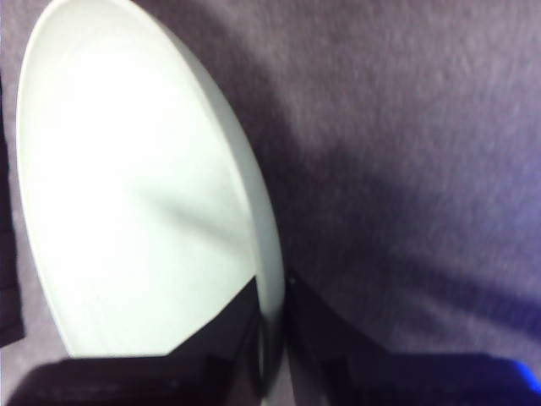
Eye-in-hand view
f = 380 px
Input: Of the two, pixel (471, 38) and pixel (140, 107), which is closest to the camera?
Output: Pixel (471, 38) sits closer.
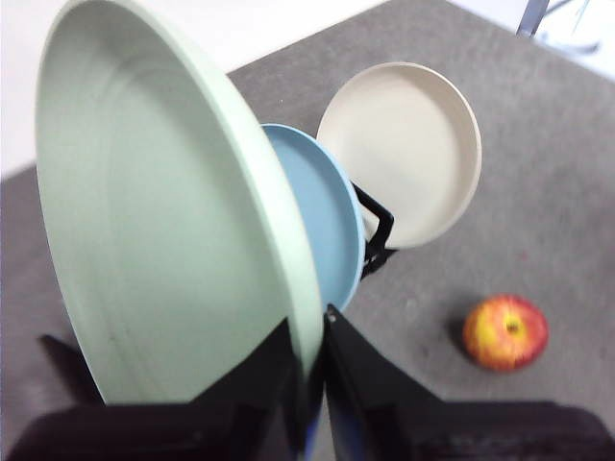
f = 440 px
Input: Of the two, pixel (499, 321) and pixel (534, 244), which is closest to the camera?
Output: Pixel (499, 321) sits closer.
